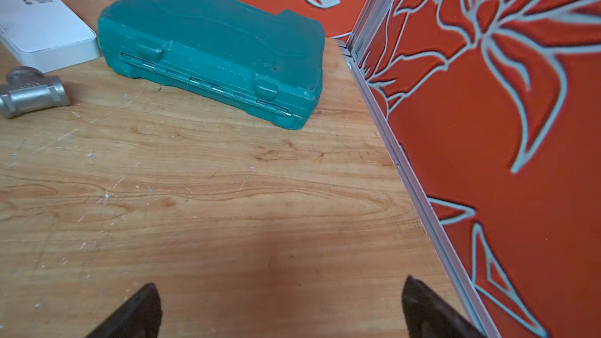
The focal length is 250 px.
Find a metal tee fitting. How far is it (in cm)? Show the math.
Pixel: (32, 90)
Endpoints: (22, 66), (32, 110)
Apparent size = √((32 − 22)² + (110 − 66)²) = 45 px
True size ≈ 3.8 cm
Depth = focal length × true size ÷ apparent size = 250 × 3.8 ÷ 45 = 21.1 cm
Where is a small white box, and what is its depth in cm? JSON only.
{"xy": [45, 34], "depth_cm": 25.6}
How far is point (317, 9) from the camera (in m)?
0.49
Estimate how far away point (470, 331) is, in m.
0.07
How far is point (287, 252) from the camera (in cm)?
21.6
